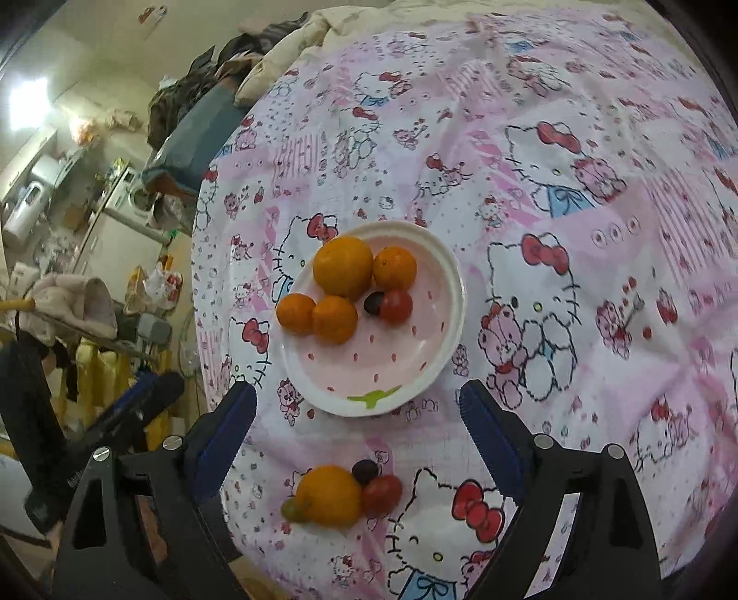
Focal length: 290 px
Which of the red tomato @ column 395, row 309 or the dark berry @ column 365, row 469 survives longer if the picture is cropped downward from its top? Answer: the dark berry
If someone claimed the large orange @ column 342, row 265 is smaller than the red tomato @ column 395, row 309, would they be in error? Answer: yes
